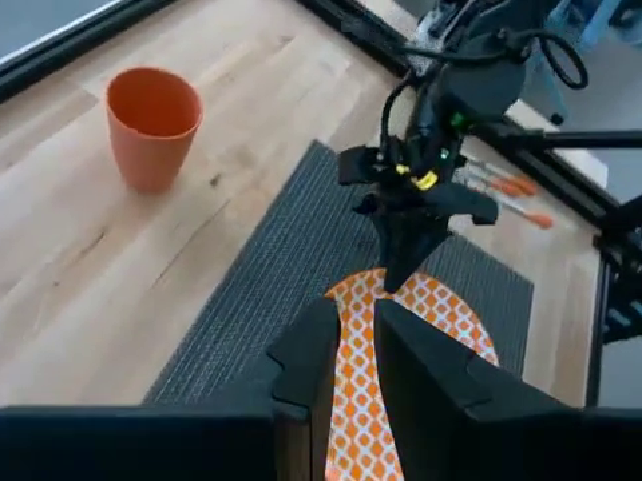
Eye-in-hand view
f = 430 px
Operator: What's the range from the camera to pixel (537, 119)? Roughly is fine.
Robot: About 0.79m
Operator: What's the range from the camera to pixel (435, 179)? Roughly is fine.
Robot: About 0.40m
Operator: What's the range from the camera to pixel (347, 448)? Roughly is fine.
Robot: About 0.38m
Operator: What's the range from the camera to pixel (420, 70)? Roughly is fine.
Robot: About 0.68m
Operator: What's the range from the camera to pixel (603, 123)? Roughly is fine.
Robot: About 2.58m
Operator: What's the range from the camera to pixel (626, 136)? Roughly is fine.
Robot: About 0.61m
